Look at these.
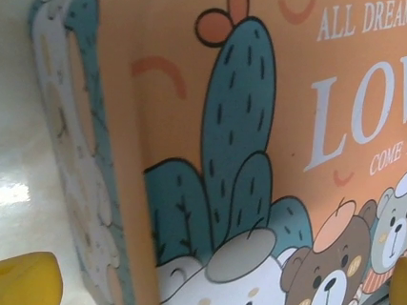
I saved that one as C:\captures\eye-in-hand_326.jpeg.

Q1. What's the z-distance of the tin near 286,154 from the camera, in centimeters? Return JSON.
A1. {"estimate_cm": 9.0}

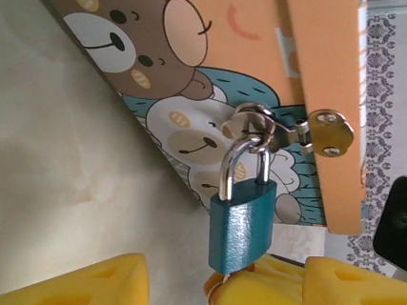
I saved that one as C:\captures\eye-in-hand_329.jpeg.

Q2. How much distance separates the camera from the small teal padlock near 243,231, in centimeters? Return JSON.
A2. {"estimate_cm": 11.5}

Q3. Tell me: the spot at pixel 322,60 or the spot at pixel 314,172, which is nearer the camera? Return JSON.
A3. {"estimate": "spot at pixel 322,60"}

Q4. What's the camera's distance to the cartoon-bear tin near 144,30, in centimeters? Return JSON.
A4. {"estimate_cm": 9.6}

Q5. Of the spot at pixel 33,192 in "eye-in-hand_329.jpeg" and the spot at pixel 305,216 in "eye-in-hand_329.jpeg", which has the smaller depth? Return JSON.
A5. {"estimate": "spot at pixel 33,192 in \"eye-in-hand_329.jpeg\""}

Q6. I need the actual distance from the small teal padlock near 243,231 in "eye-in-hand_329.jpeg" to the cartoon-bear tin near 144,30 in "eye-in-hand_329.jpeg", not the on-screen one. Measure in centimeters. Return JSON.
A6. {"estimate_cm": 6.4}

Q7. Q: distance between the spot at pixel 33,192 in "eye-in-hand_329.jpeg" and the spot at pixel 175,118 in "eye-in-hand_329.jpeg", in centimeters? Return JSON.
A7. {"estimate_cm": 4.8}

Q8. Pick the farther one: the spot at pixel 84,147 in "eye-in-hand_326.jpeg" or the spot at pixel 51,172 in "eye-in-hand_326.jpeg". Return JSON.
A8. {"estimate": "spot at pixel 51,172 in \"eye-in-hand_326.jpeg\""}

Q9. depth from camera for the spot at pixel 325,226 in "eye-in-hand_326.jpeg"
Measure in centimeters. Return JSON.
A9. {"estimate_cm": 11.4}

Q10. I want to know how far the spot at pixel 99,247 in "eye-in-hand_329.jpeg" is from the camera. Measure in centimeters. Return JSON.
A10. {"estimate_cm": 12.6}

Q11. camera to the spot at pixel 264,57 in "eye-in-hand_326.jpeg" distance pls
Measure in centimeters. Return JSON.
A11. {"estimate_cm": 7.5}

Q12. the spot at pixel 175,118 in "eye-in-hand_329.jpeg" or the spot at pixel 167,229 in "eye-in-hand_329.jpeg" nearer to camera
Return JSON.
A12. {"estimate": "spot at pixel 175,118 in \"eye-in-hand_329.jpeg\""}

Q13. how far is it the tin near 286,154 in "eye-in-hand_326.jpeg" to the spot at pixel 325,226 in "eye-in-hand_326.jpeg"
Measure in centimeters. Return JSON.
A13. {"estimate_cm": 3.7}

